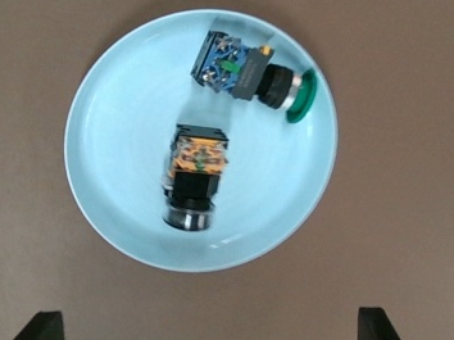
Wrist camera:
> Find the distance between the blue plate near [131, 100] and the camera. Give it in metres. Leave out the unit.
0.328
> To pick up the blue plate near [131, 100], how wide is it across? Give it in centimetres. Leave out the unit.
18.4
